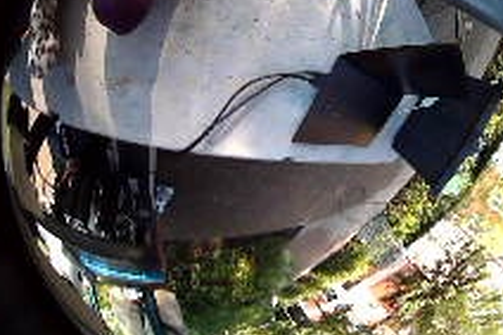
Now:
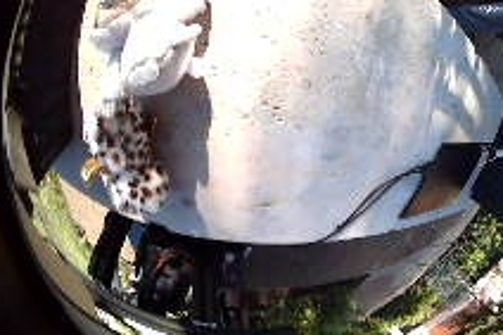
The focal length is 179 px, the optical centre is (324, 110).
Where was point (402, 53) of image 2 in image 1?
out of view
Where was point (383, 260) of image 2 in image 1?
[314, 213]
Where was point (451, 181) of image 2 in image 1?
[360, 113]
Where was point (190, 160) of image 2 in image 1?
[76, 28]
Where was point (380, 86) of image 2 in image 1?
out of view
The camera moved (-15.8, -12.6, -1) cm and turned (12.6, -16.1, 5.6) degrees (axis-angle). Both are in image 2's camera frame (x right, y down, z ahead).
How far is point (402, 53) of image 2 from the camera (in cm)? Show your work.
Match in image 1: out of view, so can't triangulate
Estimated depth ≈ 27.9 cm
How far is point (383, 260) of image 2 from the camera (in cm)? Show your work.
Match in image 1: (314, 213)
Lens distortion: too large to triangulate
Estimated depth ≈ 160.4 cm
